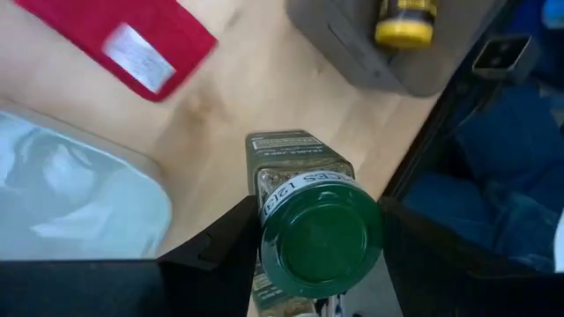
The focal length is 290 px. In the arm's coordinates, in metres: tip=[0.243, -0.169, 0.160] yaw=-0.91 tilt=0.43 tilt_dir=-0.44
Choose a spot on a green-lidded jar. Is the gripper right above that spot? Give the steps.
Green-lidded jar: at (318, 233)
Going straight down, the gripper lands at: (310, 211)
Error right in the picture ≈ -0.006 m, after correcting for the viewing angle (in raw pixels, the point is right of the landing spot)
Error up in the picture ≈ -0.001 m
Picture right, in the arm's axes = (cos(yaw), sin(yaw)) = (cos(-0.91), sin(-0.91)) = (0.614, -0.790)
Picture up, in the arm's axes = (-sin(yaw), cos(yaw)) = (0.790, 0.614)
Move = error right × picture right + error up × picture up = -0.006 × (0.614, -0.790) + (-0.001) × (0.790, 0.614) = (-0.004, 0.004) m
Target = tip + move = (0.243, -0.169) + (-0.004, 0.004) = (0.239, -0.165) m
Length of the move = √((-0.004)² + 0.004²) = 0.006 m
Lined up (within 0.02 m)? 0.006 < 0.02, so yes
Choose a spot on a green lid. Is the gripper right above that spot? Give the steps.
Green lid: at (275, 251)
Going straight down, the gripper lands at: (310, 211)
Error right in the picture ≈ -0.020 m
Error up in the picture ≈ -0.006 m
Picture right, in the arm's axes = (cos(yaw), sin(yaw)) = (cos(-0.91), sin(-0.91)) = (0.614, -0.790)
Picture up, in the arm's axes = (-sin(yaw), cos(yaw)) = (0.790, 0.614)
Move = error right × picture right + error up × picture up = -0.020 × (0.614, -0.790) + (-0.006) × (0.790, 0.614) = (-0.017, 0.012) m
Target = tip + move = (0.243, -0.169) + (-0.017, 0.012) = (0.226, -0.157) m
Length of the move = √((-0.017)² + 0.012²) = 0.021 m
Lined up (within 0.02 m)? 0.021 ≥ 0.02, so no
